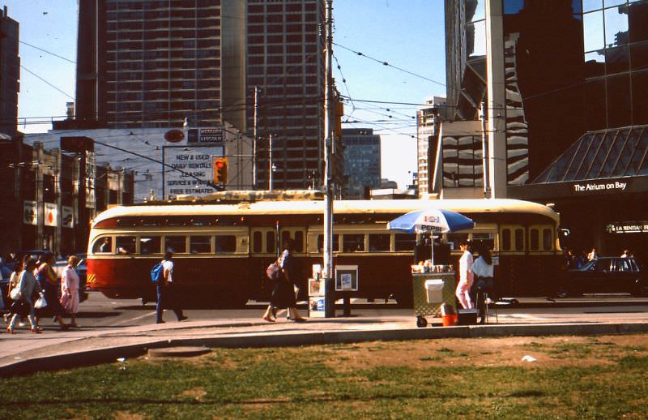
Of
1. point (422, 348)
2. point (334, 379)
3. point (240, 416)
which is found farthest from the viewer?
point (422, 348)

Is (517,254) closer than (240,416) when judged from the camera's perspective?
No

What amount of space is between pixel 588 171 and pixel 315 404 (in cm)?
3312

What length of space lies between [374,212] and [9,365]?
627 inches

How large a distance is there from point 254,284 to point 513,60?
28.2 m

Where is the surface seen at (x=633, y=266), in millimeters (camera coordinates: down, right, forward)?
(2022, 11126, 29438)

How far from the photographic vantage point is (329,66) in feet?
71.1

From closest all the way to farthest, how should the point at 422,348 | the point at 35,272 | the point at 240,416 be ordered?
the point at 240,416 → the point at 422,348 → the point at 35,272

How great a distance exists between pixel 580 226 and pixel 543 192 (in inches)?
189

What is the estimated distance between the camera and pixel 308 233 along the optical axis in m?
25.6

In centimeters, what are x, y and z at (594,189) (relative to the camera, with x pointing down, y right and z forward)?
(-94, 1233, 3741)

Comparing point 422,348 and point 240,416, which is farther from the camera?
point 422,348

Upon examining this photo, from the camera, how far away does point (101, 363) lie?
1223cm

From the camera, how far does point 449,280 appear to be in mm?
16109

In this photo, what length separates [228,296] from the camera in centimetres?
2616

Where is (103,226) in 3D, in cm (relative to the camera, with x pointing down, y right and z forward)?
(54, -717, 2662)

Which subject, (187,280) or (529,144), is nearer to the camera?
(187,280)

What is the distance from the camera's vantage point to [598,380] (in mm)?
10047

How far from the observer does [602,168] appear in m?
38.6

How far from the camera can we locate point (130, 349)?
12836 millimetres

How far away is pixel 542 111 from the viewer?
45.7m

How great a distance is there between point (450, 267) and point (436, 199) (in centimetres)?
1067

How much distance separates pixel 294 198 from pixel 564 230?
28.5 feet
